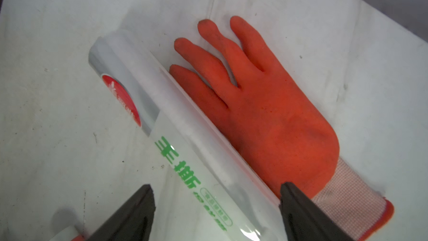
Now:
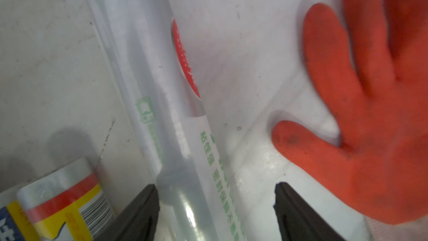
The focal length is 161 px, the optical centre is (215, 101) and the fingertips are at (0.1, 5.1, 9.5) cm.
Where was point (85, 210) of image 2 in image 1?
out of view
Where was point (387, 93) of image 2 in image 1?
[237, 104]
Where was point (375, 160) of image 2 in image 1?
[254, 154]
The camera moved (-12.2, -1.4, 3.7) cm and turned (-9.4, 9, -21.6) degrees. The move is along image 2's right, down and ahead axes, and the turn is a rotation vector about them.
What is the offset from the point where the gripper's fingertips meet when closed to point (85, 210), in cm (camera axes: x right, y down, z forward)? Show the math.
Same point in image 1: out of view, so can't triangulate
Depth by eye ≈ 12.2 cm
Right of the camera ≈ -9.9 cm
Down from the camera ≈ 7.8 cm
From the fingertips = (right, down, depth) − fingertips = (-9.9, 7.8, 12.2) − (0.1, 5.1, 9.5) = (-10.0, 2.7, 2.7) cm
Between the fingers? no
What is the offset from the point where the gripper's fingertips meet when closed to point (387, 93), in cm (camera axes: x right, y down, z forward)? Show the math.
Same point in image 1: (237, 104)
Lens distortion: small
Without the rotation = (237, 104) rotated by (9.4, -9, 21.6) degrees = (214, 81)
Disparity in x = 214 − 387 = -173 px
Pixels from centre = 214 − 215 = -1 px
Depth = (focal length × move right − pixels from centre × move ahead) ÷ disparity = (161 × (-12.2) − (-1) × 3.7) ÷ (-173) = (-1964.2 − (-3.7)) ÷ (-173) = -1960.5 ÷ (-173) = 11.3 cm
Right of the camera = (x − centre x) × depth ÷ focal length = (387 − 215) × 11.3 ÷ 161 = 12.1 cm
Down from the camera = (y − centre y) × depth ÷ focal length = (93 − 101) × 11.3 ÷ 161 = -0.6 cm
From the fingertips = (right, down, depth) − fingertips = (12.1, -0.6, 11.3) − (0.1, 5.1, 9.5) = (12.0, -5.7, 1.8) cm
Between the fingers? no
